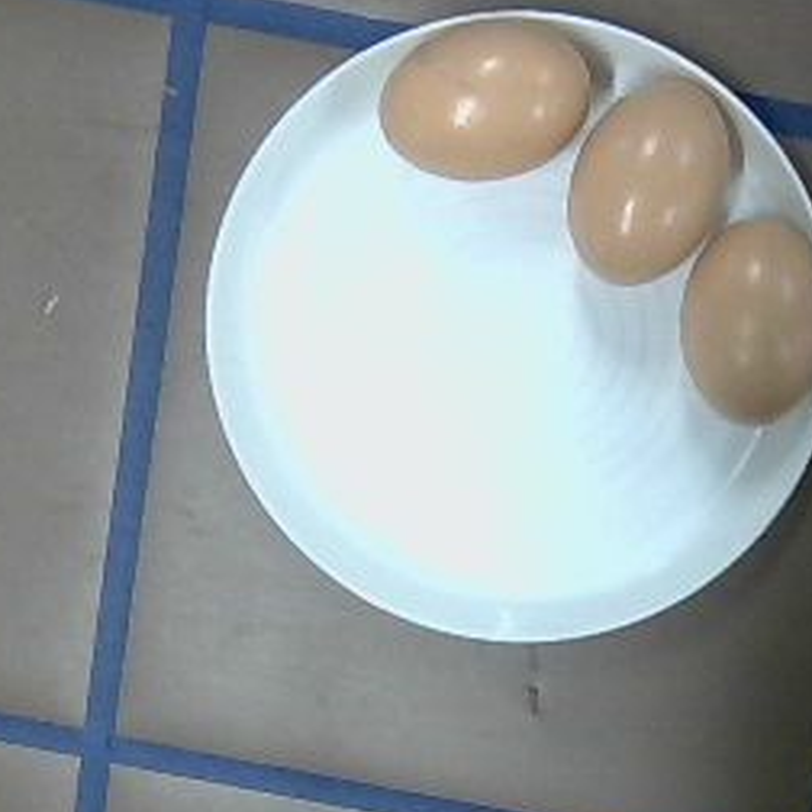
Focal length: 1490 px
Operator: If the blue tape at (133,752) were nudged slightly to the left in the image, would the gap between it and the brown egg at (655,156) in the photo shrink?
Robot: no
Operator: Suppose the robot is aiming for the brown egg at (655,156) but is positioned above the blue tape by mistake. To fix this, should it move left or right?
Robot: right
